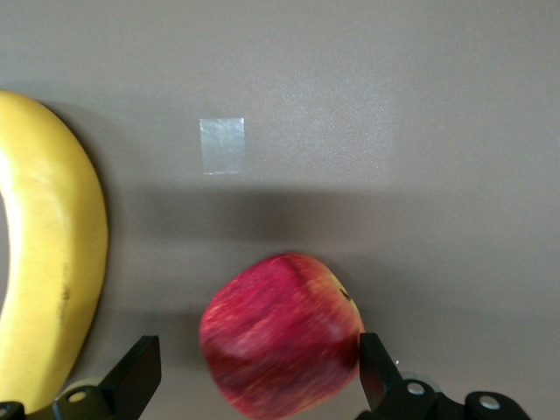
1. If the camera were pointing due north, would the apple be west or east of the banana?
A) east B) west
A
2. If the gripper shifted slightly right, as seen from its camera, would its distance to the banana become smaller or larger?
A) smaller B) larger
B
